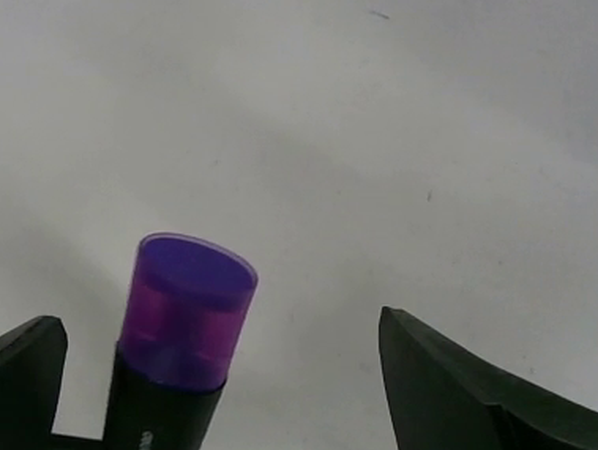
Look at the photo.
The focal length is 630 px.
Input: What's the front-to-back distance from the point at (246, 176) to the point at (131, 198), relative to the camera?
1: 6.4 inches
2: 1.2 inches
3: 2.1 inches
4: 3.6 inches
Output: 3: 2.1 inches
Input: What's the front-to-back distance from the point at (482, 389) to the point at (289, 243), relative to the camera?
1: 4.1 inches
2: 8.4 inches
3: 17.2 inches
Output: 2: 8.4 inches
Input: What's the front-to-back distance from the point at (420, 29) to the point at (242, 101), relative to the camera?
1: 7.6 inches
2: 2.2 inches
3: 4.1 inches
Output: 2: 2.2 inches
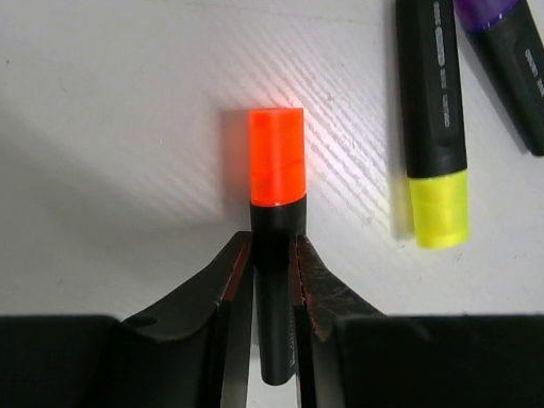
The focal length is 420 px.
Input: What's the front-to-back distance from the point at (446, 174) to the point at (539, 181), relative to the camera?
1: 0.9 inches
2: 1.5 inches
Output: 2: 1.5 inches
Input: What's the front-to-back distance from the point at (207, 396) to the point at (268, 82), relative to the camera?
1: 3.5 inches
2: 7.1 inches
Output: 1: 3.5 inches
